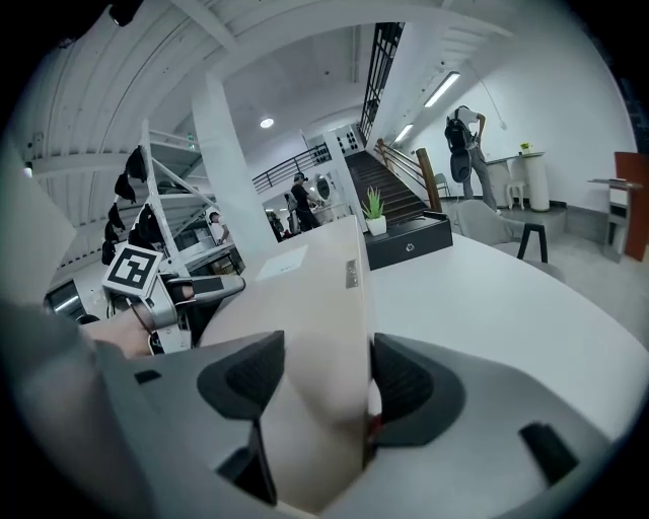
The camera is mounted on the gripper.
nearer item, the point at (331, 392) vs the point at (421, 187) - the point at (331, 392)
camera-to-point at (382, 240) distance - 0.37 m
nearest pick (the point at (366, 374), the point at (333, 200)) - the point at (366, 374)
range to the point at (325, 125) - 5.03 m
